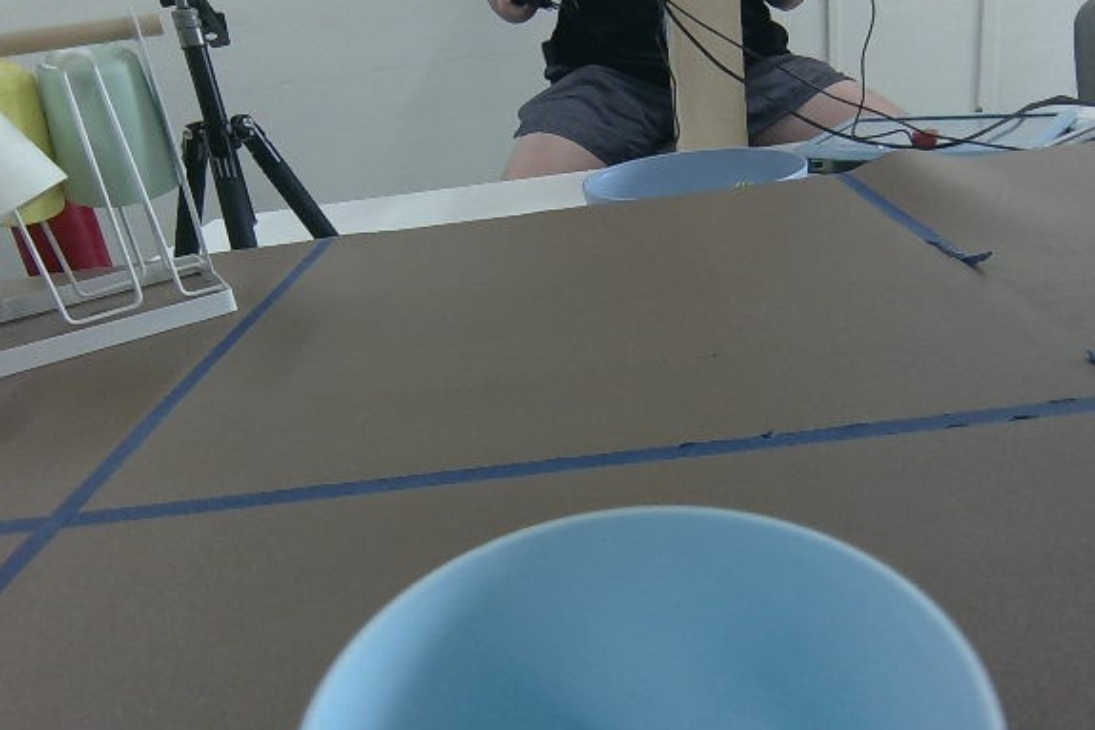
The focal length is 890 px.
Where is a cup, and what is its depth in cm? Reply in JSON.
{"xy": [638, 673], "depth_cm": 17.5}
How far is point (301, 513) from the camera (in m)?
0.314
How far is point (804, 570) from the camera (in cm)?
15.9
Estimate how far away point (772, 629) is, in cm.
16.5
